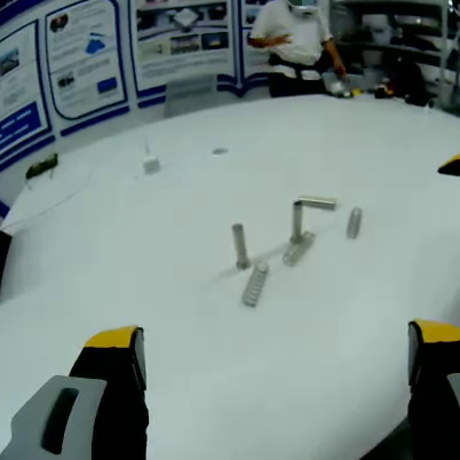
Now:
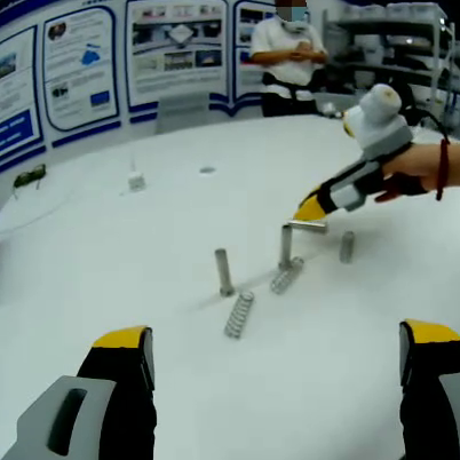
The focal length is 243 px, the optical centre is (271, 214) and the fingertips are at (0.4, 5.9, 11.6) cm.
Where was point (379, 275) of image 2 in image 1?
[385, 250]
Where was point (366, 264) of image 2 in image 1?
[374, 240]
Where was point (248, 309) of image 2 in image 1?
[264, 280]
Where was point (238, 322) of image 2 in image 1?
[254, 293]
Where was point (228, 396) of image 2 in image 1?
[244, 362]
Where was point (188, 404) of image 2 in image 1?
[206, 371]
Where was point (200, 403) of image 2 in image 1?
[218, 369]
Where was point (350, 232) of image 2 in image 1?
[358, 209]
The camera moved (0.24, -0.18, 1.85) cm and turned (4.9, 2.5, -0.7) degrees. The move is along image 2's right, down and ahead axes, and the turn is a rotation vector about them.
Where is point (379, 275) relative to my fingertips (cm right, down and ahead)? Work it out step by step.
In image 1: (385, 250)
Lens distortion: too large to triangulate
Estimated depth ≈ 27.3 cm
Right of the camera ≈ 13.3 cm
Down from the camera ≈ 7.6 cm
From the fingertips = (right, down, depth) - fingertips = (13.3, 7.6, 27.3) - (0.4, 5.9, 11.6) = (12.9, 1.7, 15.7) cm
Between the fingers? no
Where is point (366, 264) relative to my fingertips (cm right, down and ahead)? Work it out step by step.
In image 1: (374, 240)
Lens distortion: small
Without the rotation = (374, 240) rotated by (-4.9, -2.5, 0.7) degrees = (363, 262)
Parallax in x = 363 - 366 = -3 px, too small to triangulate
Estimated depth ≈ 29.1 cm
Right of the camera ≈ 12.2 cm
Down from the camera ≈ 6.5 cm
From the fingertips = (right, down, depth) - fingertips = (12.2, 6.5, 29.1) - (0.4, 5.9, 11.6) = (11.8, 0.6, 17.5) cm
Between the fingers? no
